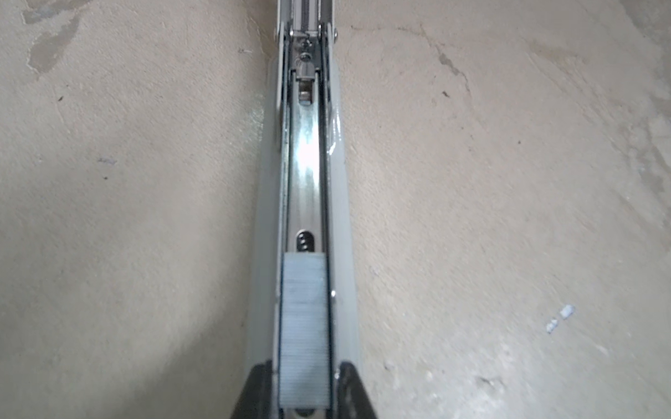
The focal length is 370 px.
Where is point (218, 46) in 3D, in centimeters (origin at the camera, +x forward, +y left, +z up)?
(16.7, 5.6, 7.3)

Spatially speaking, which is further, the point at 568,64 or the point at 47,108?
the point at 568,64

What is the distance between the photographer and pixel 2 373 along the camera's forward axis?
0.106 meters

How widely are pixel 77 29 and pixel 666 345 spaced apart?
273 mm

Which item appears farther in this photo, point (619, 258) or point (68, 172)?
point (619, 258)

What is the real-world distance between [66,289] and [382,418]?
0.109 metres

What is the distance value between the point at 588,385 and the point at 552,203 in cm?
6.7

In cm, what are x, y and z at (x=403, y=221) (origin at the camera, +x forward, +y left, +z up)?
(15.4, -2.6, -0.4)

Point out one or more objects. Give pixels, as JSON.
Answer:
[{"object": "metal stapler", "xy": [304, 162]}, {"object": "staples", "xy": [304, 329]}]

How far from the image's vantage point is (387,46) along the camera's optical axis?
7.52 inches

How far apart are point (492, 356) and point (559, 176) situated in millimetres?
89

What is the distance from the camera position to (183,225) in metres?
0.133

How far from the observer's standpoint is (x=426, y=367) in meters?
0.135

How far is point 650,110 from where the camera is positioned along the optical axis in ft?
0.700

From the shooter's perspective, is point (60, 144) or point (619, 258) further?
point (619, 258)

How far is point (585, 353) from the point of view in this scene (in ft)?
0.495

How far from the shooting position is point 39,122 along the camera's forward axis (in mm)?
134

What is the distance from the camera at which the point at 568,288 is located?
6.30 inches
